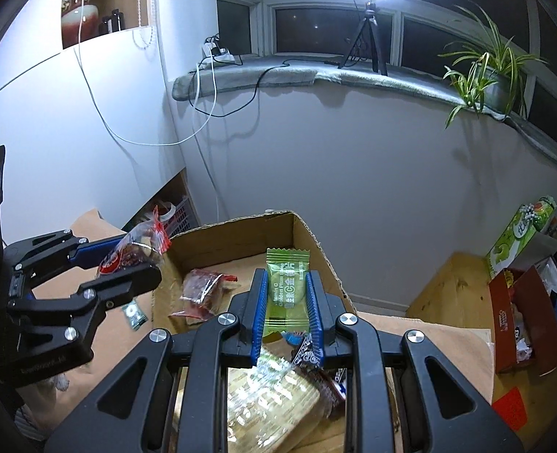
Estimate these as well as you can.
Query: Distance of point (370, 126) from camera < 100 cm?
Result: Yes.
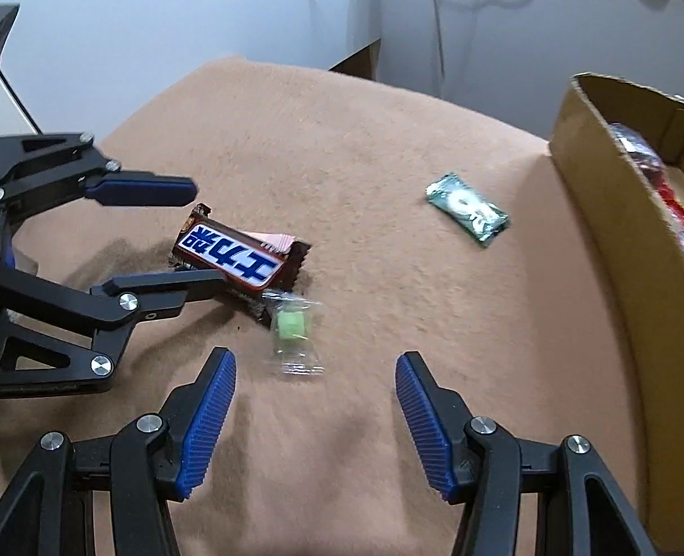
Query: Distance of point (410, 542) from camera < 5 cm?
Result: No.
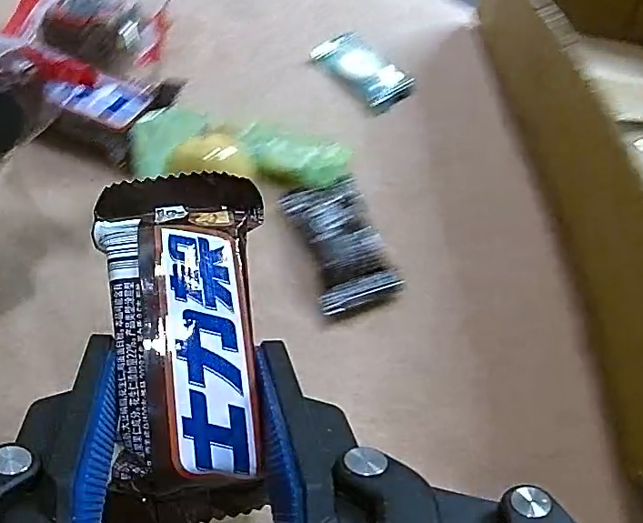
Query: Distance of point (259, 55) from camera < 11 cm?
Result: No.
